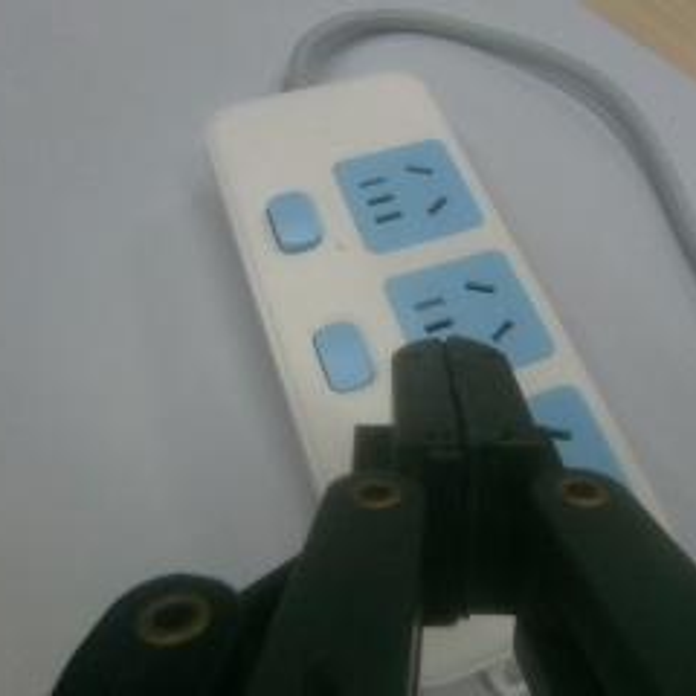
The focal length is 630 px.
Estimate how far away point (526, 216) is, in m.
0.21
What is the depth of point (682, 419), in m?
0.18
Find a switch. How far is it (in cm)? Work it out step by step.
Pixel: (343, 355)
Endpoints: (320, 364), (367, 349)
Size in pixels = √((367 - 320)² + (364 - 349)²) = 49 px
Physical size ≈ 1.2 cm
Depth = focal length × physical size / size in pixels = 630 × 1.2 / 49 = 15.4 cm
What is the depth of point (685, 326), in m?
0.20
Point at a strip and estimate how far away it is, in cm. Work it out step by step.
Pixel: (268, 160)
Endpoints: (290, 402), (528, 270)
Size in pixels = √((528 - 290)² + (402 - 270)²) = 272 px
Physical size ≈ 7.2 cm
Depth = focal length × physical size / size in pixels = 630 × 7.2 / 272 = 16.7 cm
